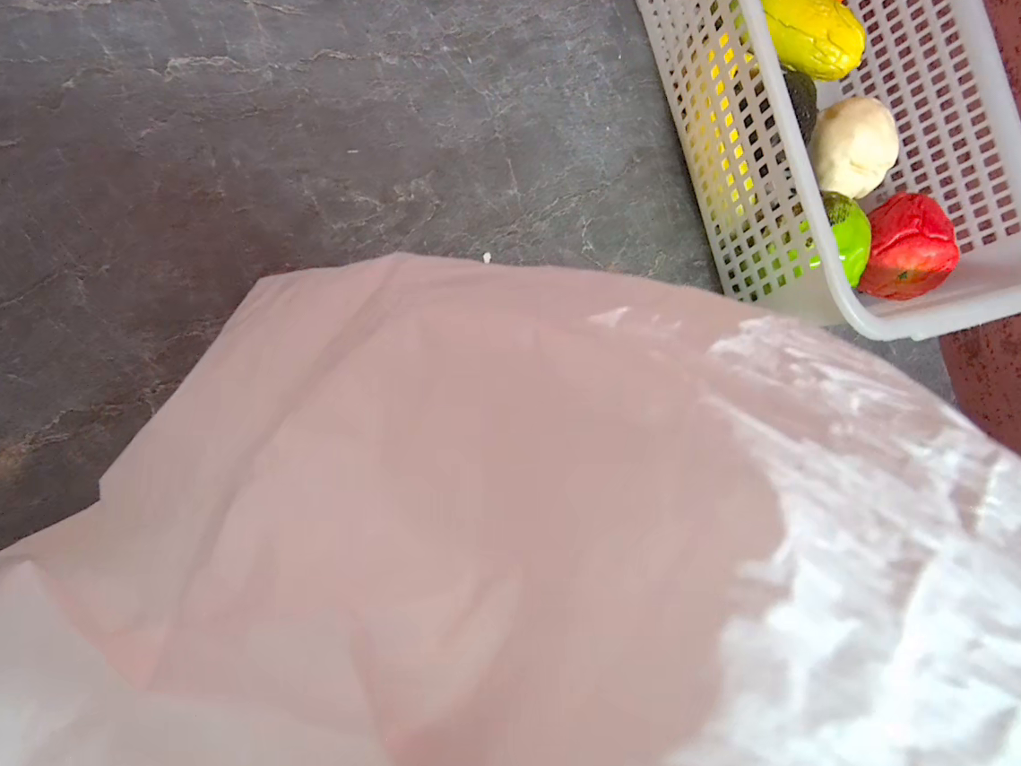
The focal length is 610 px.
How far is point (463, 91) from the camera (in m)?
0.40
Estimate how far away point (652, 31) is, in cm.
46.0
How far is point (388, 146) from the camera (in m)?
0.37
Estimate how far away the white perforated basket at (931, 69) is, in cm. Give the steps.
Actual size: about 25.7 cm
Edge pixels: (686, 160), (1002, 66)
Apparent size = sqrt((1002 - 686)^2 + (160 - 66)^2) = 330 px
Distance = focal length * actual size / apparent size = 610 * 25.7 / 330 = 47.5 cm
